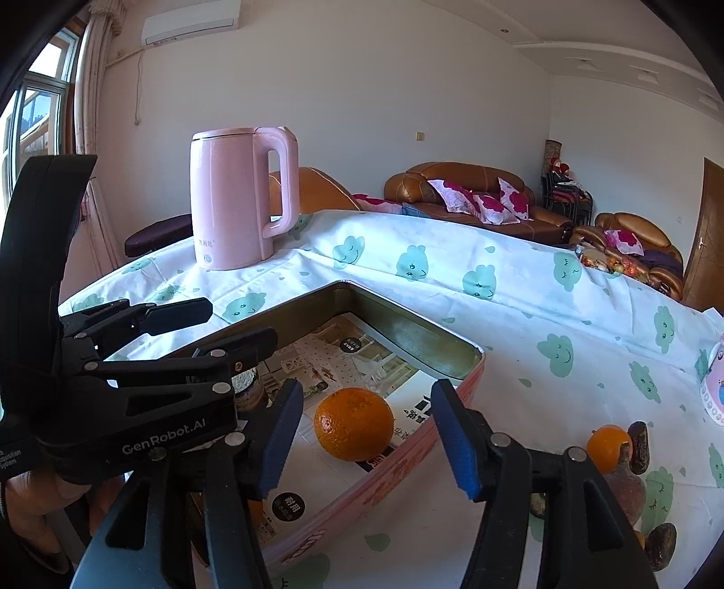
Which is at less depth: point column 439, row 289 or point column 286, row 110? point column 439, row 289
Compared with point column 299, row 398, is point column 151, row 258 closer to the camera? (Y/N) N
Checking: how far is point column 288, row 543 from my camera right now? approx. 7.7 centimetres
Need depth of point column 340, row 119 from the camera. approx. 190.5 centimetres
